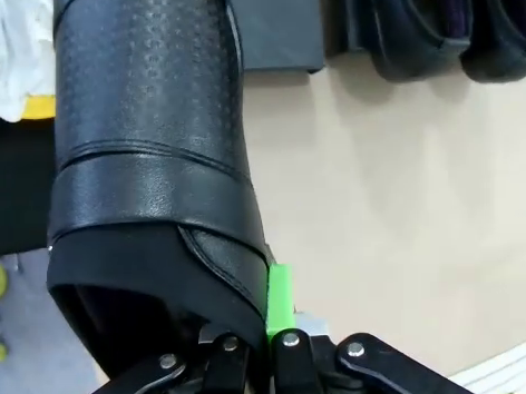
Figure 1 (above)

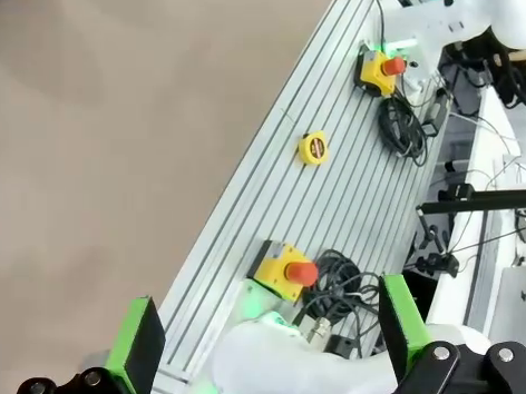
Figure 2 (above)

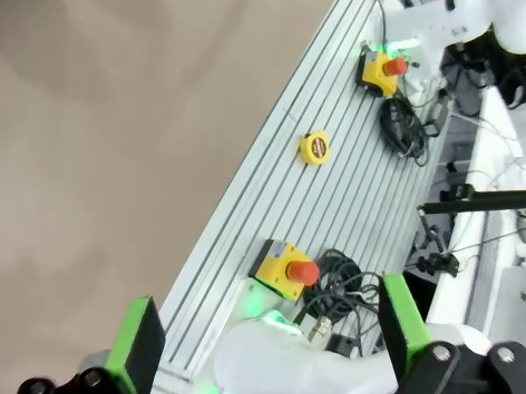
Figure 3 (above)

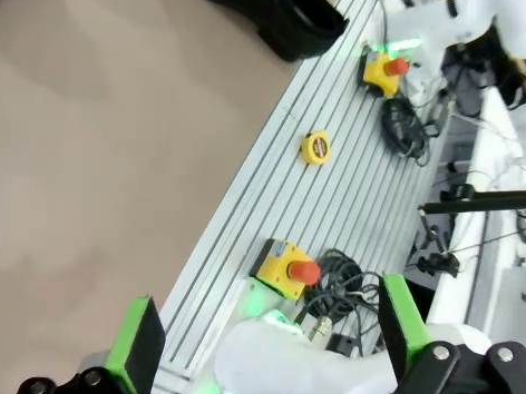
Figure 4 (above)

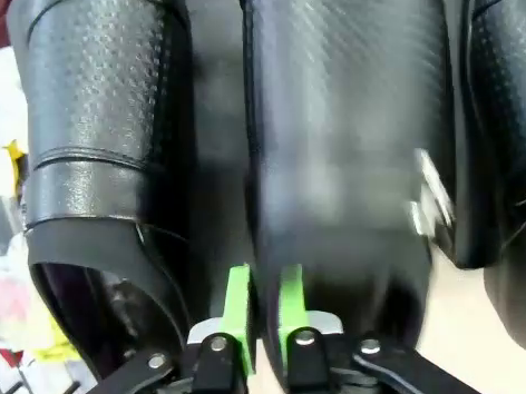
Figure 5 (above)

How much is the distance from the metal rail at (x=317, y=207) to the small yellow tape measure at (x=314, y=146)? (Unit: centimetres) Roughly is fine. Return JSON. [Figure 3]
{"answer_cm": 12}

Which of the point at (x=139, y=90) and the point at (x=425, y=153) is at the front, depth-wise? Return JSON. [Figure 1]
{"answer": "point at (x=139, y=90)"}

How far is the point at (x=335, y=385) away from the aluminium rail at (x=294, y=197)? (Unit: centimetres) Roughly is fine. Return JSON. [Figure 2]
{"answer_cm": 37}

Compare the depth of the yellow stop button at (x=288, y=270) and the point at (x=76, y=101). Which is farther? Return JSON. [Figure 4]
{"answer": "yellow stop button at (x=288, y=270)"}

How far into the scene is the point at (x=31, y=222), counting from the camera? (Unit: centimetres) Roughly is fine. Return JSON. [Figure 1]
{"answer_cm": 83}

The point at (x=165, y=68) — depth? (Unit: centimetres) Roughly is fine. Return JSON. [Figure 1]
{"answer_cm": 12}

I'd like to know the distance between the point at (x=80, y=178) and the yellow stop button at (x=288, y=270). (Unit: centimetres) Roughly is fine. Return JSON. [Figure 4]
{"answer_cm": 37}

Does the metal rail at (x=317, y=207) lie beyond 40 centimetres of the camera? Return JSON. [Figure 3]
{"answer": true}

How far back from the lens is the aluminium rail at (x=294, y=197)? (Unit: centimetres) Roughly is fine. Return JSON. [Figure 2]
{"answer_cm": 73}

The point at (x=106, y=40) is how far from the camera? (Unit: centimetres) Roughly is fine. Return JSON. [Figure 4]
{"answer_cm": 38}

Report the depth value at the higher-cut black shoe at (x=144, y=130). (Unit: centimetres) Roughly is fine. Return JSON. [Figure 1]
{"answer_cm": 11}

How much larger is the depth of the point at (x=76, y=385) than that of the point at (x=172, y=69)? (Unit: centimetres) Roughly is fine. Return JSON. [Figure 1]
{"answer_cm": 104}

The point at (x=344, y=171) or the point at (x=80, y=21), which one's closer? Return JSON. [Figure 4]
{"answer": "point at (x=80, y=21)"}

